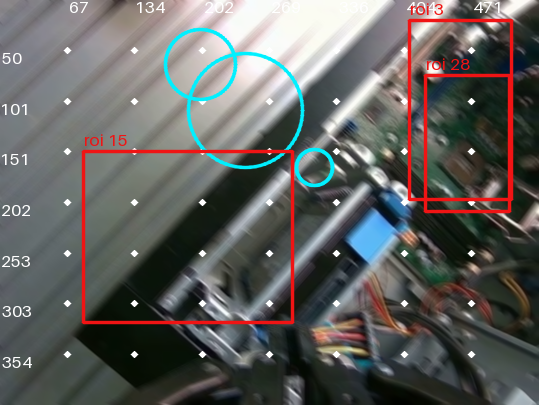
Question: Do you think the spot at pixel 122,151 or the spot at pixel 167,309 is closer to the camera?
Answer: The spot at pixel 167,309.

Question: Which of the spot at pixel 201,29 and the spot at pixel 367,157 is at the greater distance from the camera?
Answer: The spot at pixel 201,29.

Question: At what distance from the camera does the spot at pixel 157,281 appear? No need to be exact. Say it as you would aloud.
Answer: One hundred sixty-five millimetres.

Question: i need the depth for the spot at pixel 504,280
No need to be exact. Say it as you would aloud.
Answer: Three hundred twenty-nine millimetres.

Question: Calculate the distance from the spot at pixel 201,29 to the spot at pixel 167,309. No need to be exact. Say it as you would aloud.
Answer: Two hundred ninety-one millimetres.

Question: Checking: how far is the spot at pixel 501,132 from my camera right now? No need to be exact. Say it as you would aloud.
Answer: Three hundred sixty-four millimetres.

